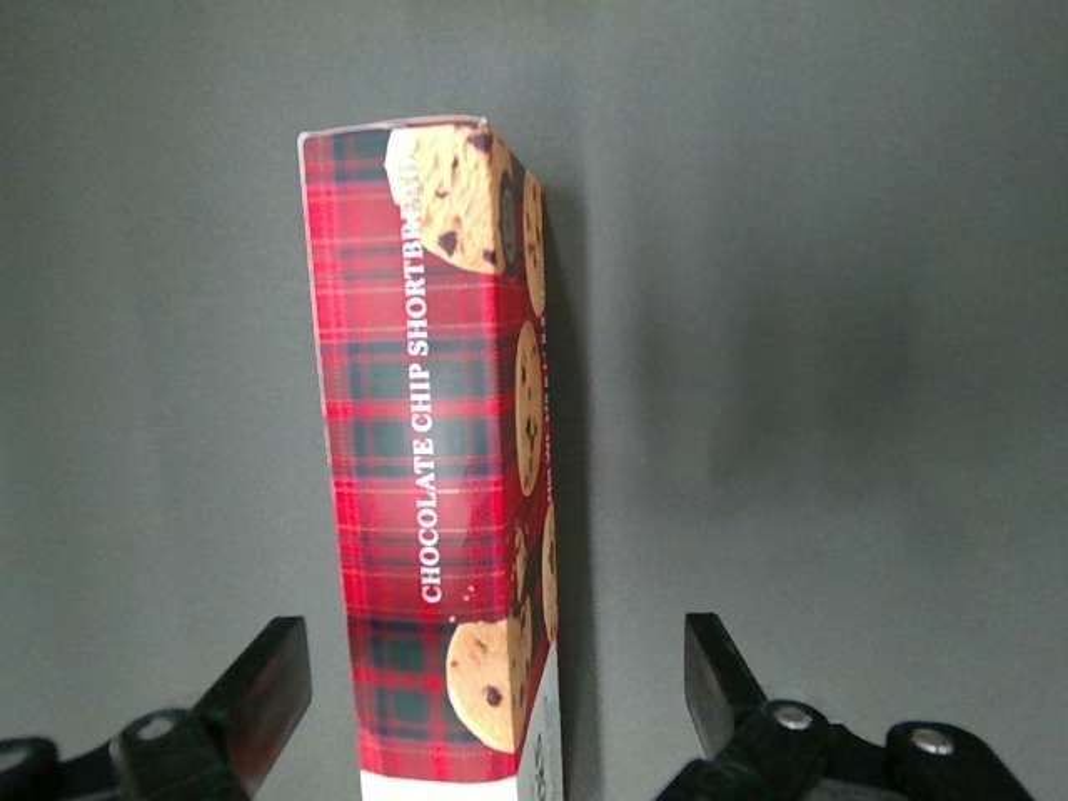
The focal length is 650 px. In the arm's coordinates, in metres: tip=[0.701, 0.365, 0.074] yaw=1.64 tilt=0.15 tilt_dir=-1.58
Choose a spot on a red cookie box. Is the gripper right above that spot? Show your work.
Red cookie box: pixel (444, 451)
Spot straight below the gripper: (491, 616)
Error right in the image ~ -0.005 m
Error up in the image ~ 0.047 m
Image right, in the arm's axes = (cos(yaw), sin(yaw)) = (cos(1.64), sin(1.64)) = (-0.069, 0.998)
Image up, in the arm's axes = (-sin(yaw), cos(yaw)) = (-0.998, -0.069)
Move = error right * image right + error up * image up = -0.005 * (-0.069, 0.998) + 0.047 * (-0.998, -0.069) = (-0.047, -0.008) m
Target = tip + move = (0.701, 0.365) + (-0.047, -0.008) = (0.654, 0.357) m
Length of the move = sqrt((-0.047)**2 + (-0.008)**2) = 0.048 m
Lined up (within 0.02 m)? 0.048 >= 0.02, so no
